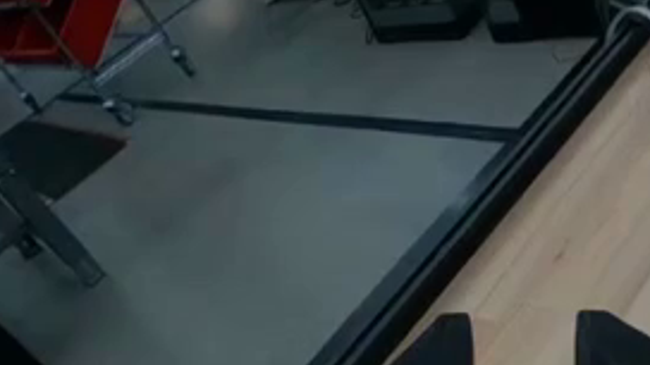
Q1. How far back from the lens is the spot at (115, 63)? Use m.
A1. 4.417 m

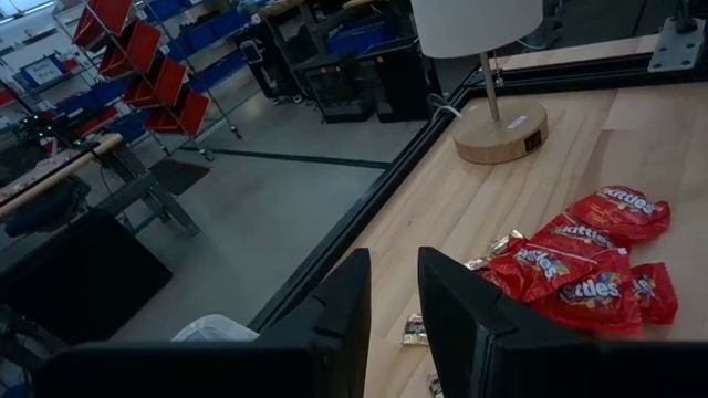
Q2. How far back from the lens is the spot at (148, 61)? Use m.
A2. 3.177 m

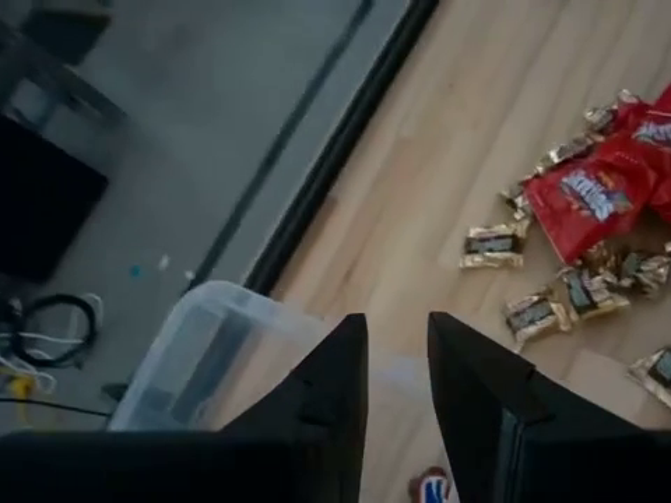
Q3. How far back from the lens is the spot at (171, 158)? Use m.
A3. 2.120 m

